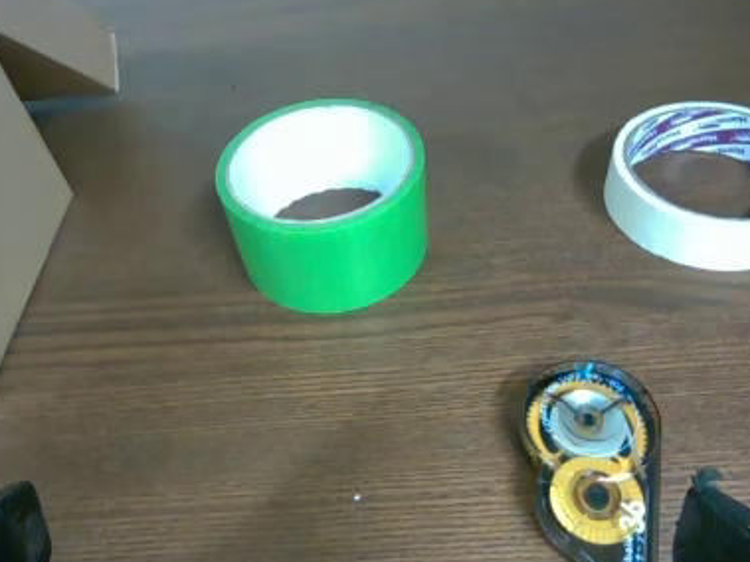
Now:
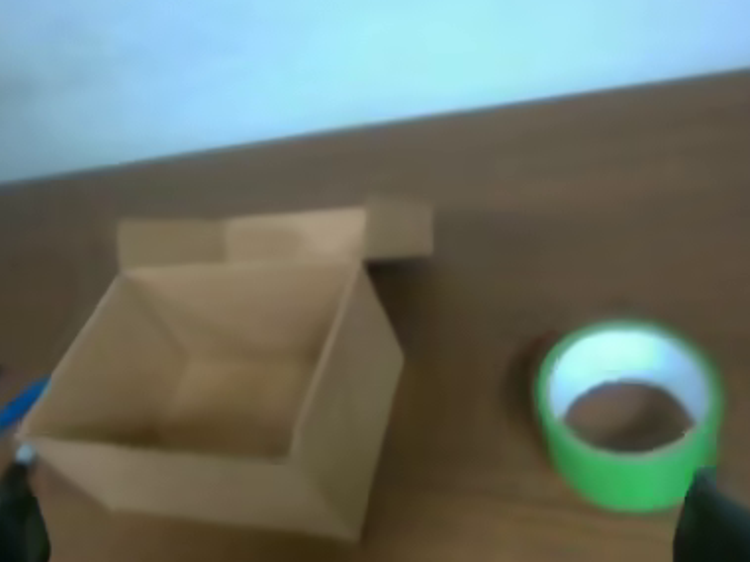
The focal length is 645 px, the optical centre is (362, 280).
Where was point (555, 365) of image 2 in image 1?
[239, 146]
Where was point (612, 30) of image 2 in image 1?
out of view
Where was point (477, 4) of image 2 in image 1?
out of view
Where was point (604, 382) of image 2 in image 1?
[312, 193]
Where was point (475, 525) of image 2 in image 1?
[149, 358]
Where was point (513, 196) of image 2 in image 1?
[224, 39]
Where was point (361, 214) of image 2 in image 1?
out of view
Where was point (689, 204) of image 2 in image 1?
[407, 34]
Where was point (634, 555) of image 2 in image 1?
[338, 355]
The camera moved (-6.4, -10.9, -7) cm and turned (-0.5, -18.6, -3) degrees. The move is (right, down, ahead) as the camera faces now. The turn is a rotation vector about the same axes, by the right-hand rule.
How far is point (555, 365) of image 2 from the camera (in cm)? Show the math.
Match in image 1: (239, 146)
Lens distortion: small
With the camera's turn undone = (239, 146) rotated by (0.5, 18.6, 3) degrees = (458, 140)
Parallax in y = 140 − 365 = -225 px
Pixels from centre = 140 − 280 = -140 px
Depth = (focal length × move down − pixels from centre × move ahead) ÷ parallax = (645 × (-10.9) − (-140) × (-7)) ÷ (-225) = (-7030.5 − 980) ÷ (-225) = -8010.5 ÷ (-225) = 35.6 cm
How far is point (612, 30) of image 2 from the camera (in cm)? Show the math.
Match in image 1: out of view, so can't triangulate
Estimated depth ≈ 56.2 cm
